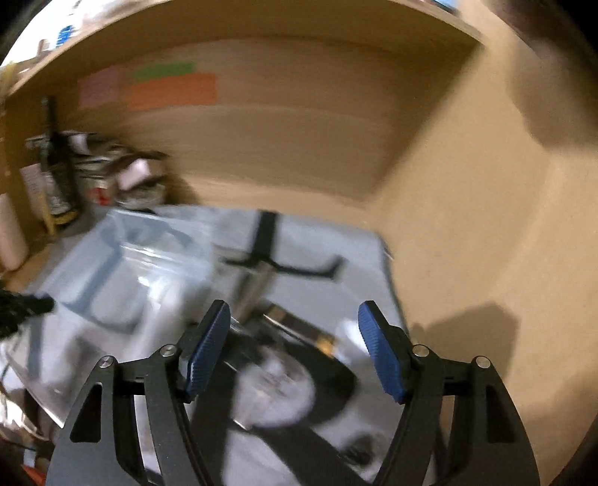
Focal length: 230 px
I need to know which of pixel (336,372) and pixel (379,73) is farther from the camera. Pixel (379,73) is deeper.
Looking at this photo, what's the depth of pixel (145,194)? It's about 0.358 metres away.
Determine whether pixel (445,92) is positioned at a distance of less than 0.32 metres from the camera. (Y/N) Y.
I'd like to know the distance between pixel (379,73) and pixel (324,160). Looks like 0.196 metres.
I want to know how far pixel (324,160) is from the camera. Roughly 0.397 metres.
Distance from pixel (323,99) to pixel (145,194)? ~0.363 metres
From this vantage point, how far off is pixel (333,182)? It's roughly 0.422 metres from the lens.
What's the distance to pixel (323,99) from the camera position? It's roughly 0.330 metres from the lens.
